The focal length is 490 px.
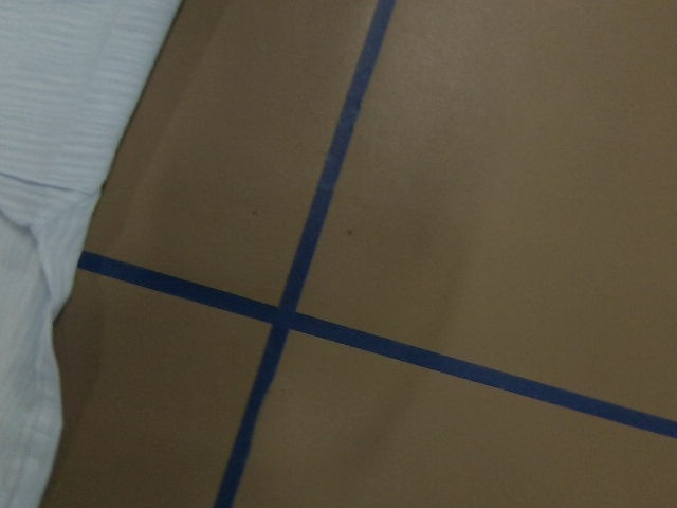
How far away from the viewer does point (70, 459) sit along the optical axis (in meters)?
0.259

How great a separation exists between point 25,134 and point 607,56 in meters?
0.339

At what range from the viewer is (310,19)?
0.282 metres

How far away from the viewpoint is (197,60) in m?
0.274

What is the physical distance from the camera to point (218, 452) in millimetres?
266

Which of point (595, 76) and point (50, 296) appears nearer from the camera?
point (50, 296)

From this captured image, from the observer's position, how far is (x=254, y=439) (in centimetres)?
26.8

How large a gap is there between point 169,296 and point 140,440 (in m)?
0.078

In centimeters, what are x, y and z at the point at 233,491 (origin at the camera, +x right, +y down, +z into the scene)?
(-5.8, 13.0, 26.6)

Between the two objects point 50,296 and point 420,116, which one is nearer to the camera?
point 50,296

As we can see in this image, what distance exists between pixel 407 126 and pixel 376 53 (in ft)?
0.153

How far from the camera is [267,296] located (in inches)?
10.72

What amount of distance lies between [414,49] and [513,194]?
0.340 feet

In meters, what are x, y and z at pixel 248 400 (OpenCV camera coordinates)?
(-0.050, 0.081, 0.269)

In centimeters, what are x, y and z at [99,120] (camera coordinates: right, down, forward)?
(-12.5, -6.9, 25.6)

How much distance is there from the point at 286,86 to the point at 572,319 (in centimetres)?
21.6

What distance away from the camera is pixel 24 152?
10.16 inches

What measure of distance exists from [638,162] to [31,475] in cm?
38.6

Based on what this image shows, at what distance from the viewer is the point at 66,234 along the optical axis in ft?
0.829

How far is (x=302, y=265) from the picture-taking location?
0.275 m

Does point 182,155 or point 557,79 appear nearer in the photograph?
point 182,155
